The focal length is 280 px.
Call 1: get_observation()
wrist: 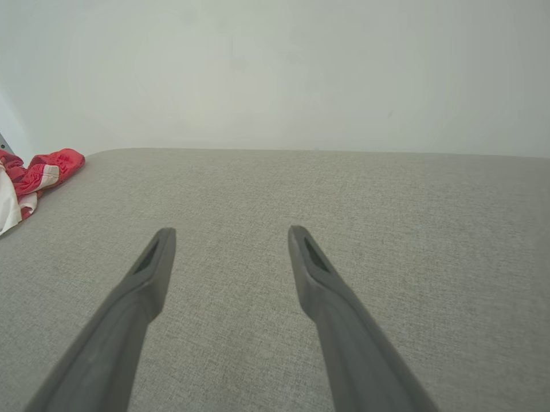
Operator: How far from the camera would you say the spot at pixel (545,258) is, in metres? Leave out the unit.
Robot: 0.193
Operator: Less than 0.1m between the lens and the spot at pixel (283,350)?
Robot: no
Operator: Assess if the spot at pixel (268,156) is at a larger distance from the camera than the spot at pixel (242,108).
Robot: no
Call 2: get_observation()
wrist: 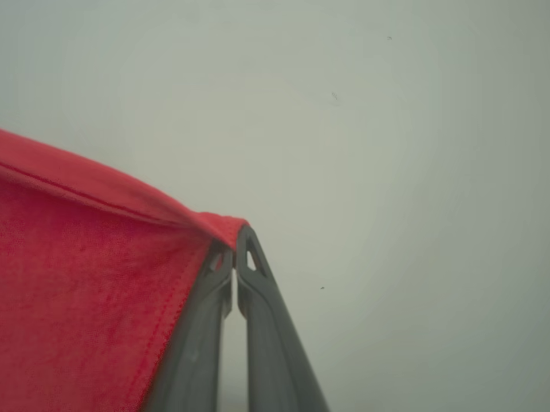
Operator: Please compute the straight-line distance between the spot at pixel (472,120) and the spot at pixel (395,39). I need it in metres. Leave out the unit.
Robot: 0.180
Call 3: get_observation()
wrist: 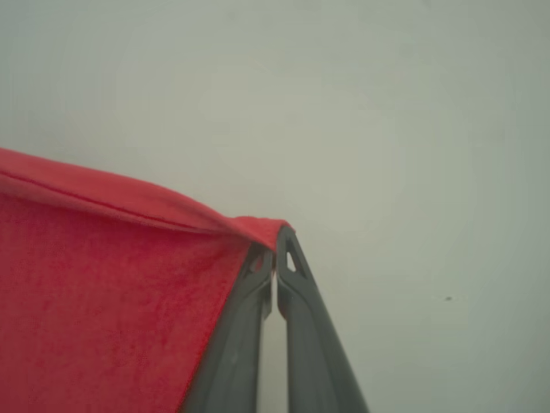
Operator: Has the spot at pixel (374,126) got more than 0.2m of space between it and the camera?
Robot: yes
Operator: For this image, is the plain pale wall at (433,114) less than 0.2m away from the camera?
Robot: no
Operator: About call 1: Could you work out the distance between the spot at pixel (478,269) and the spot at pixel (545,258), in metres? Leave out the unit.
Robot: 0.045
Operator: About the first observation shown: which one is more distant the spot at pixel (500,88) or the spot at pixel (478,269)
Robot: spot at pixel (500,88)
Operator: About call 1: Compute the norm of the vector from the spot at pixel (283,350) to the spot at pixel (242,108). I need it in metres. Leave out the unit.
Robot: 0.526
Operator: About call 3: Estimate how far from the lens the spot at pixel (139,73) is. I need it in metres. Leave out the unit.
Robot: 0.358
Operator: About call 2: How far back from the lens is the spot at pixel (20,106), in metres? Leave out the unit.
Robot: 0.427
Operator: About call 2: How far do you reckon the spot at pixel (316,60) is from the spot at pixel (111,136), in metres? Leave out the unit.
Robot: 0.354
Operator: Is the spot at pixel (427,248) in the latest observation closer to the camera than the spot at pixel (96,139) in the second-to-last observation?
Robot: yes
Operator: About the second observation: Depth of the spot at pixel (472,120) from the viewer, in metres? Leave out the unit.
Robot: 0.490
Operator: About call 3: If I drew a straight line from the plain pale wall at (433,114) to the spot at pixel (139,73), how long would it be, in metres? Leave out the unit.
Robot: 0.355
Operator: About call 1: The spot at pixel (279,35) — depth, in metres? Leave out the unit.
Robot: 0.502
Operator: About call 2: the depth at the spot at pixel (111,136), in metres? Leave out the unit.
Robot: 0.450
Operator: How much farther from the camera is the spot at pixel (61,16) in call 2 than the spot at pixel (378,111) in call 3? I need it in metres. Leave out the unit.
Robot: 0.081
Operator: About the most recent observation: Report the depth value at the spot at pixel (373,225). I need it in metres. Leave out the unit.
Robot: 0.342
